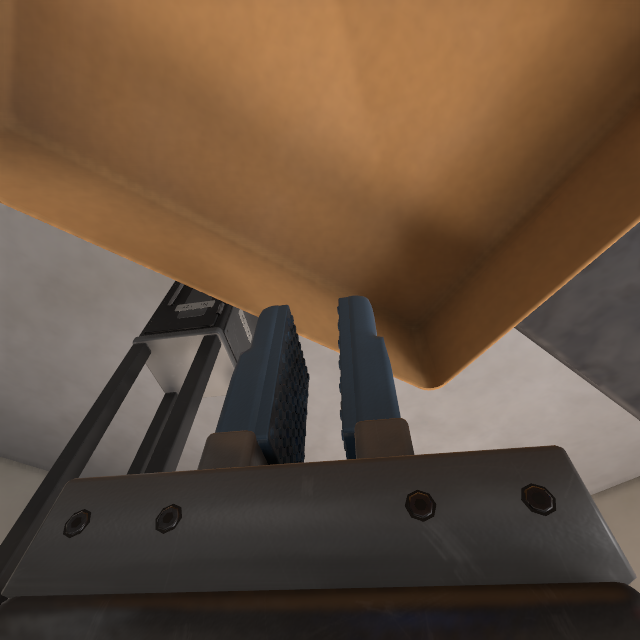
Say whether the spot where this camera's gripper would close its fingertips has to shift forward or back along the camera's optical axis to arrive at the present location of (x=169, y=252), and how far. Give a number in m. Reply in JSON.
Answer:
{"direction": "forward", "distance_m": 0.036}

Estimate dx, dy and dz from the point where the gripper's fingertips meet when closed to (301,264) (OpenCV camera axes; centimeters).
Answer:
(-1.2, -4.2, 8.5)

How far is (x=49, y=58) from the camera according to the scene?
156 millimetres

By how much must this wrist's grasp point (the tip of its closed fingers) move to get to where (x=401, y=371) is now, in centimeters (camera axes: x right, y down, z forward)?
(4.5, 2.1, 6.7)

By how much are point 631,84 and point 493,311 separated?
0.11 metres

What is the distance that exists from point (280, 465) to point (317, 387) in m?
1.35

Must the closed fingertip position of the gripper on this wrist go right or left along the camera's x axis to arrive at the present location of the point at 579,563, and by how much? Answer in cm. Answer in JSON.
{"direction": "right", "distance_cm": 3.4}

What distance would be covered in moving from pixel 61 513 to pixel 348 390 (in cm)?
6.2

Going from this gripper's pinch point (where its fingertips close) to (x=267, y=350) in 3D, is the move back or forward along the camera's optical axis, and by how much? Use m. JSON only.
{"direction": "back", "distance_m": 0.029}

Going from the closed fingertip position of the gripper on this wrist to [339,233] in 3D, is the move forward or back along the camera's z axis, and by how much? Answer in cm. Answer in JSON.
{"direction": "forward", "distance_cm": 7.2}

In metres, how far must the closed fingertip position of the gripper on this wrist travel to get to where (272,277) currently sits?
0.08

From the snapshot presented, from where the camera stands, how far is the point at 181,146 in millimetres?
177

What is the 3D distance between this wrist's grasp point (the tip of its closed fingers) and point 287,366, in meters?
0.03

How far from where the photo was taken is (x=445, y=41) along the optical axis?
149 millimetres

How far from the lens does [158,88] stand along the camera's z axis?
16.2 centimetres

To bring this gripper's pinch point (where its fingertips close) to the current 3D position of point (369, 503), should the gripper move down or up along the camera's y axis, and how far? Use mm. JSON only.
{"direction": "down", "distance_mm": 22}

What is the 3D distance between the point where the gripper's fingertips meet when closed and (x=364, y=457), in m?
0.06

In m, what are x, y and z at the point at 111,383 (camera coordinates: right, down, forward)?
(-0.333, 0.102, 0.565)

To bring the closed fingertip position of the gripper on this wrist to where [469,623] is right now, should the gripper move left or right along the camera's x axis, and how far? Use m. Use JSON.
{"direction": "right", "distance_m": 0.018}

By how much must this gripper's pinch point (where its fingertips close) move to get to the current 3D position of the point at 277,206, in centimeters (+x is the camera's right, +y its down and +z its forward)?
(-2.4, -7.0, 6.3)
